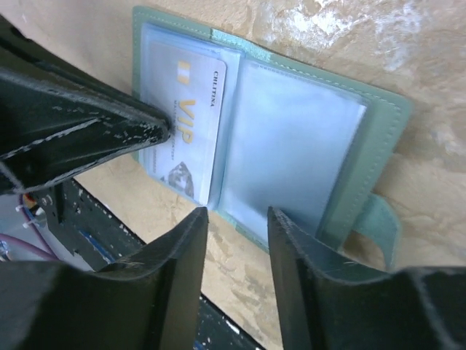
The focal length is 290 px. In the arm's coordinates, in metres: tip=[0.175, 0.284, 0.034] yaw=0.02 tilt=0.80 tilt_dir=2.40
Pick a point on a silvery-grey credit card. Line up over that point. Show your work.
Silvery-grey credit card: pixel (183, 83)
Going straight down, the gripper lands at: (252, 203)
Gap right in the picture ≈ -0.039 m
Gap up in the picture ≈ 0.064 m
Picture right, in the arm's axes = (cos(yaw), sin(yaw)) = (cos(0.02), sin(0.02)) = (1.000, 0.020)
Picture up, in the arm's axes = (-sin(yaw), cos(yaw)) = (-0.020, 1.000)
Move = gap right * picture right + gap up * picture up = -0.039 * (1.000, 0.020) + 0.064 * (-0.020, 1.000) = (-0.040, 0.063) m
New position = tip + move = (0.175, 0.284) + (-0.040, 0.063) = (0.135, 0.347) m
Distance to move = sqrt((-0.040)^2 + 0.063^2) = 0.075 m
Lined up before the move (within 0.02 m)? 0.075 >= 0.02, so no
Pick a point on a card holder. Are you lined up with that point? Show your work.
Card holder: pixel (308, 135)
Going straight down, the gripper lands at: (252, 203)
Gap right in the picture ≈ 0.031 m
Gap up in the picture ≈ 0.042 m
Picture right, in the arm's axes = (cos(yaw), sin(yaw)) = (cos(0.02), sin(0.02)) = (1.000, 0.020)
Picture up, in the arm's axes = (-sin(yaw), cos(yaw)) = (-0.020, 1.000)
Move = gap right * picture right + gap up * picture up = 0.031 * (1.000, 0.020) + 0.042 * (-0.020, 1.000) = (0.030, 0.043) m
New position = tip + move = (0.175, 0.284) + (0.030, 0.043) = (0.205, 0.327) m
Distance to move = sqrt(0.030^2 + 0.043^2) = 0.052 m
Lined up (within 0.02 m)? 0.052 >= 0.02, so no
